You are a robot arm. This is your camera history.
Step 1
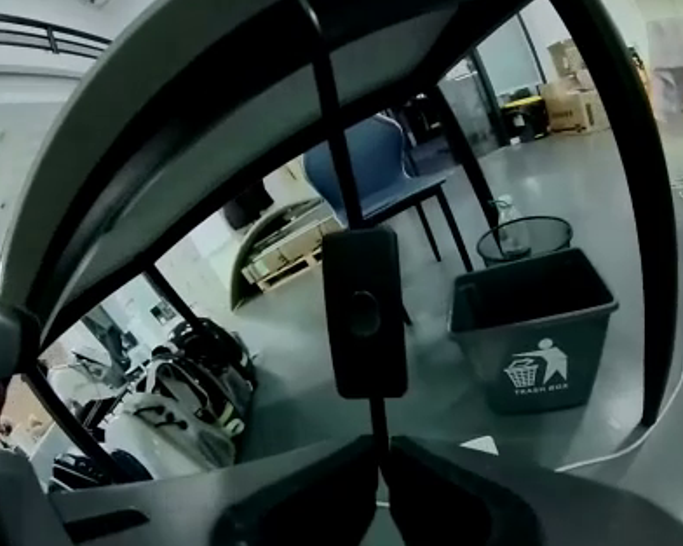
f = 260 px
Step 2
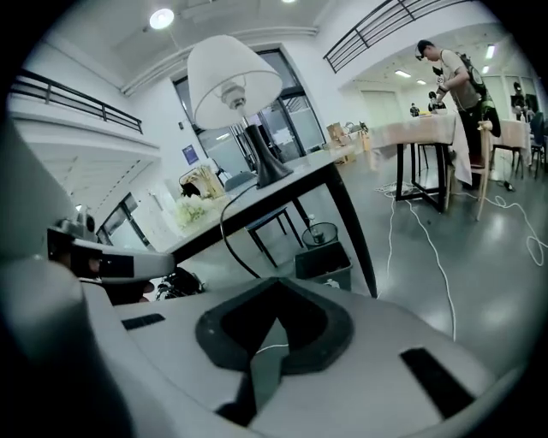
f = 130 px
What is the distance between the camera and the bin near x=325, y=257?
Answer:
about 66.8 cm
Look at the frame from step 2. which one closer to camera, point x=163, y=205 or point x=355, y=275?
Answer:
point x=355, y=275
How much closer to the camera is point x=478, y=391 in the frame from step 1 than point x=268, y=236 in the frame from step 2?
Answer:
105.1 cm
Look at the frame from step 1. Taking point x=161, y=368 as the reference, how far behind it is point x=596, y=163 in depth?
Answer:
about 53.5 cm
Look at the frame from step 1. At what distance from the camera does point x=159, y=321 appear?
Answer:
about 362.2 cm
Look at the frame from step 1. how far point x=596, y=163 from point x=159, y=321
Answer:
about 529.9 cm
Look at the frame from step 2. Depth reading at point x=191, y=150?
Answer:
about 268.8 cm
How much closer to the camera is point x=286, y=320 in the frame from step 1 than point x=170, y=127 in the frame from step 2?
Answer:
69.8 cm
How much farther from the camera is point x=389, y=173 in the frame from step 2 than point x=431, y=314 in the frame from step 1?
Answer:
66.7 cm
